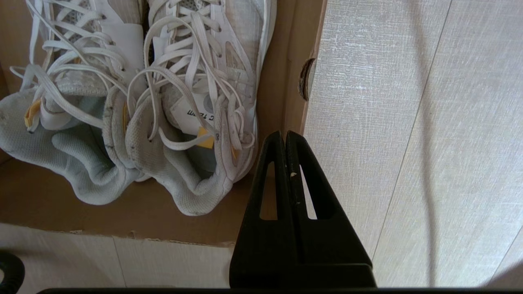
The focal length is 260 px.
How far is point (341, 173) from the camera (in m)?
0.344
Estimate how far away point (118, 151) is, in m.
0.185
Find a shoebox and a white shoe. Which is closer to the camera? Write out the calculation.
Shoebox: pixel (41, 205), depth: about 25.4 cm
White shoe: pixel (209, 36), depth: about 20.8 cm
Compare the depths: 20.8 < 25.4
Closer to the camera: white shoe
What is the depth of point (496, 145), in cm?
32.4
